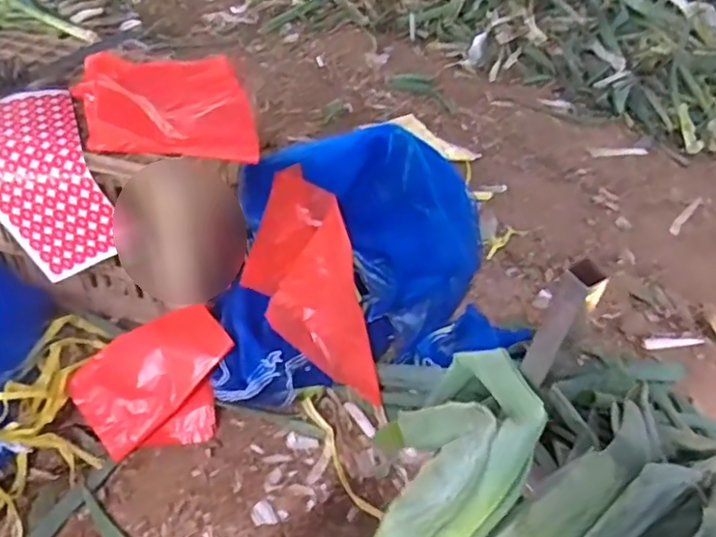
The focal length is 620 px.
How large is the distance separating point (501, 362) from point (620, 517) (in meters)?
0.18

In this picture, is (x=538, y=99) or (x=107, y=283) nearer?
(x=107, y=283)

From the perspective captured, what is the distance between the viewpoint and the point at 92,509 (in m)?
0.79

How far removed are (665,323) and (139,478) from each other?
927 millimetres

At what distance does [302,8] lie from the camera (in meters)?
1.98

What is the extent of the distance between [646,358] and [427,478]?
2.440 feet

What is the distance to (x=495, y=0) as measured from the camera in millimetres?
1874

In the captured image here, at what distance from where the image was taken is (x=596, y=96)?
1.72 meters

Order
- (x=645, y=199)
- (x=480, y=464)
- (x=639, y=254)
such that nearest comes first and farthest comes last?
(x=480, y=464) → (x=639, y=254) → (x=645, y=199)

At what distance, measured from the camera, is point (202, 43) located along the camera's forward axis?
1.82 metres

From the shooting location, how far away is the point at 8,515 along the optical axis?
774mm

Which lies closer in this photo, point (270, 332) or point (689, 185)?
point (270, 332)

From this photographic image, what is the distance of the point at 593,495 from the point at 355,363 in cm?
44.0

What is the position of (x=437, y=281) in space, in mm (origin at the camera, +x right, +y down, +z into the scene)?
(143, 24, 1114)

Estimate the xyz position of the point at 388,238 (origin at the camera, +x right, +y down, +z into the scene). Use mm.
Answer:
(55, -54, 1095)

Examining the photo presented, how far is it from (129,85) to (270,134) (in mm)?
540

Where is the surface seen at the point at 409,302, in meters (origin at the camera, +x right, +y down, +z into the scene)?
(0.090, 0.060, 1.081)

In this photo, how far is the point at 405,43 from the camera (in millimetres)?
1923

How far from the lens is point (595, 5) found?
187.1cm

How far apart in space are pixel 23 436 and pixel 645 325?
102.5cm

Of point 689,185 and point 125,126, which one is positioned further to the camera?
point 689,185

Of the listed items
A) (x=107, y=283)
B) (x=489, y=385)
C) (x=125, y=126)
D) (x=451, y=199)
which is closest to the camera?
(x=489, y=385)

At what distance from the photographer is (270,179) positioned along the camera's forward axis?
101.6 centimetres
